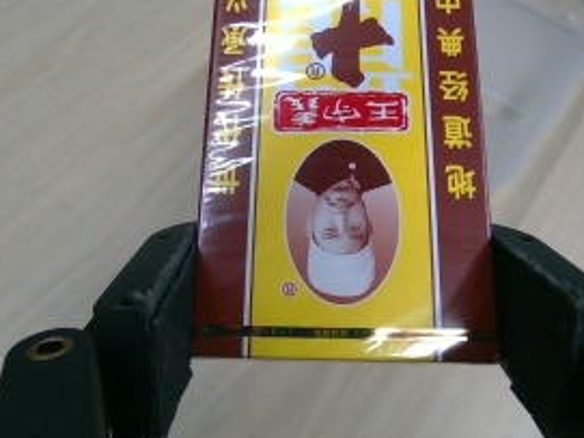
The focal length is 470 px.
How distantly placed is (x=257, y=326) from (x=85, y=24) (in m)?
0.311

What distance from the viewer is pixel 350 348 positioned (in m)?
0.086

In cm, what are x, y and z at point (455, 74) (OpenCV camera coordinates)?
(3.6, -3.1, 10.1)

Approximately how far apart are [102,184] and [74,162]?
24 mm

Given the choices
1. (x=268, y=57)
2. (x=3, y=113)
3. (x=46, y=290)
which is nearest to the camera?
(x=268, y=57)

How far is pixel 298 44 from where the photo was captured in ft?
0.344

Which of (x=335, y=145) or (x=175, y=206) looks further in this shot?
(x=175, y=206)

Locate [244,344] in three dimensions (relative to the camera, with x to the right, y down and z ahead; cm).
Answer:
(-0.9, 2.3, 8.7)

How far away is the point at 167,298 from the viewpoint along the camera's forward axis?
74 millimetres

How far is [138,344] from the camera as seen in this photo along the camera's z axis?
0.067 meters

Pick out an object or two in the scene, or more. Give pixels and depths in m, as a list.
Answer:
- wooden table (3,162): 0.266 m
- box (348,162): 0.096 m

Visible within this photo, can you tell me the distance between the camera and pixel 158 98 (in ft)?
0.955

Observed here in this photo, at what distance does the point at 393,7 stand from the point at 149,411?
0.324 ft

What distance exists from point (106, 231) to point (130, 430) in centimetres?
19.4

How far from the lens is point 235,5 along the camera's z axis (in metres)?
0.110

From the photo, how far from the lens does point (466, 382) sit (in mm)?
213

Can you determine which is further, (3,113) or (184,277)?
(3,113)

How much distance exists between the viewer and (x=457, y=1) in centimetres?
10.9
